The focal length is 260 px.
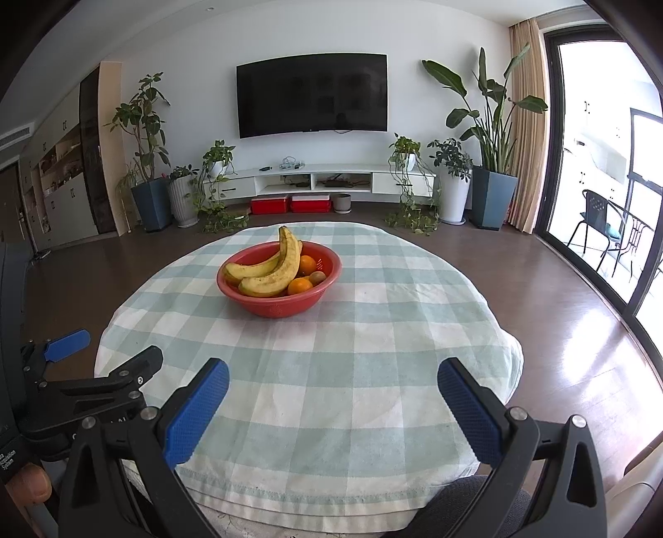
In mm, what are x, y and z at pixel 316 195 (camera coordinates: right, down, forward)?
(-143, -815, 2150)

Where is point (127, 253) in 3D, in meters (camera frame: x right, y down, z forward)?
(-1.933, -0.320, 1.805)

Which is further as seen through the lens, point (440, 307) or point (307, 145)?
point (307, 145)

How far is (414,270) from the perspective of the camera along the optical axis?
477mm

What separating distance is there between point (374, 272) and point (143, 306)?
1.486 ft

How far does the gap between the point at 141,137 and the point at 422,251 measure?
9.658 feet

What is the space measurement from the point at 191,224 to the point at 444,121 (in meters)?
2.593

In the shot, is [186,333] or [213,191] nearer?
[186,333]

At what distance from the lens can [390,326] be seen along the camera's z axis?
1.147ft

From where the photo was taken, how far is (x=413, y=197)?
1.965 m

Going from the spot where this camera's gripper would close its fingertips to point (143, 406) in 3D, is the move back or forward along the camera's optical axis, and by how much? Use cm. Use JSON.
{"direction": "back", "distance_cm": 3.9}

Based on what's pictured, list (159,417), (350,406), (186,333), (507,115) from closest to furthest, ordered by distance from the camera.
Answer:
(159,417), (350,406), (186,333), (507,115)

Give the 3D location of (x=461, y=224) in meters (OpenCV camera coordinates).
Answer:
(1.180, -0.574, 2.058)

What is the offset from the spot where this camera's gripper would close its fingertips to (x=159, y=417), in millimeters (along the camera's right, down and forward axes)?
(-57, 6, -69)

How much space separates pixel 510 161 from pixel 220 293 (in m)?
2.609

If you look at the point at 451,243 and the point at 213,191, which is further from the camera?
the point at 213,191

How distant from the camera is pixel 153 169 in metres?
1.949

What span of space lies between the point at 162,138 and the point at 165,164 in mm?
301

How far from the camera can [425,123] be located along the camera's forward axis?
1.807m

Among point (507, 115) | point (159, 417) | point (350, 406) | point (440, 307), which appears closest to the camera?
point (159, 417)

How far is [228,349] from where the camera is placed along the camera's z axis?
31.8 centimetres

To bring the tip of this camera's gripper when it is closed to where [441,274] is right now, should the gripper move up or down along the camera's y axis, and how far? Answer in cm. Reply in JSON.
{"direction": "up", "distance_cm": 6.2}

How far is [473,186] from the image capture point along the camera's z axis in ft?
6.299

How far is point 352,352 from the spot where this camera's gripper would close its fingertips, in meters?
0.191

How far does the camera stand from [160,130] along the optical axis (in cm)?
173.8

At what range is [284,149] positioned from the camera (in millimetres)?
2076

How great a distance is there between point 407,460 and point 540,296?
158.4cm
